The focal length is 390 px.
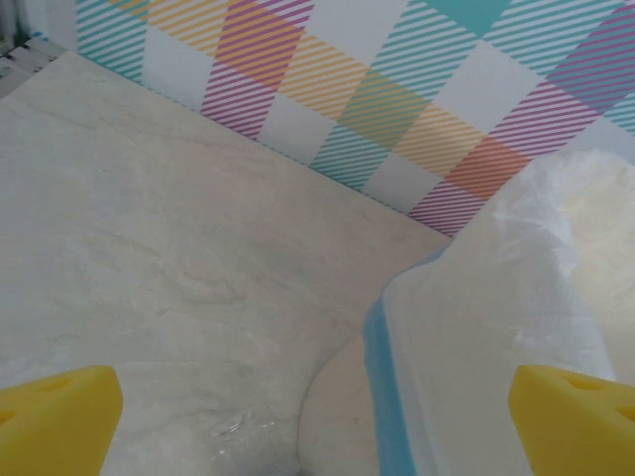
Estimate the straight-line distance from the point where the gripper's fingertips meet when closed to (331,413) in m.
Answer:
0.235

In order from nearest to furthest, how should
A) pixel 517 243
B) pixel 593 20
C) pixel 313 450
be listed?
pixel 517 243 → pixel 313 450 → pixel 593 20

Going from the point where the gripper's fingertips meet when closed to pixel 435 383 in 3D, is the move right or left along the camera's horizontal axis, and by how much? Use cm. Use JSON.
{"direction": "right", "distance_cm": 5.2}

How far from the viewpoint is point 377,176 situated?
0.577 meters

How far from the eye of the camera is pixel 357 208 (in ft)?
1.865

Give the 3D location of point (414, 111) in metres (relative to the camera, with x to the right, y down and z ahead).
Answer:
(0.130, -0.162, 0.492)

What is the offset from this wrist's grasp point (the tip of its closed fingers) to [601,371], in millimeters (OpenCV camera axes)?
(90, 6, 28)

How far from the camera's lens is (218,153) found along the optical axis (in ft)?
1.678

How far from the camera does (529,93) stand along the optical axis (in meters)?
0.447

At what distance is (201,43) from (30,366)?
0.393 metres

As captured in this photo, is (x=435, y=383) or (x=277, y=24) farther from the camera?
(x=277, y=24)

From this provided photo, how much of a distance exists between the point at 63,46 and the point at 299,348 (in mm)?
501

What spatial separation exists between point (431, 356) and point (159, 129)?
0.447m

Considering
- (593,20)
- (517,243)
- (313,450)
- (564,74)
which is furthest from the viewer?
(564,74)

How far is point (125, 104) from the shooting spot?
1.604ft

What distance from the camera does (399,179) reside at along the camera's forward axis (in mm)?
576

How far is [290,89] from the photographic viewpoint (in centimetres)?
50.1

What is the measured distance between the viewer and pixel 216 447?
13.03 inches

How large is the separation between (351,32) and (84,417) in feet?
1.495

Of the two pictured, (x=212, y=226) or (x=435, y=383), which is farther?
(x=212, y=226)

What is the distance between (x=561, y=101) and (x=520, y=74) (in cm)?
6.1

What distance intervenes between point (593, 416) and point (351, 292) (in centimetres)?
41.6

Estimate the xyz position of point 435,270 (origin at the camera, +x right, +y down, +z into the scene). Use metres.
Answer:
(0.057, 0.014, 0.180)

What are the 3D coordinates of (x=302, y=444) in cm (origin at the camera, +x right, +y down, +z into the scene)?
(-0.9, 18.7, 35.2)

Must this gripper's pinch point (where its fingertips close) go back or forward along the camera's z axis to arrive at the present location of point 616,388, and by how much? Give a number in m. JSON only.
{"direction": "back", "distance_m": 0.017}

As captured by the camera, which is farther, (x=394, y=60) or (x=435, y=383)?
(x=394, y=60)

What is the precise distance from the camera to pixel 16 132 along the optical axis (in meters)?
0.407
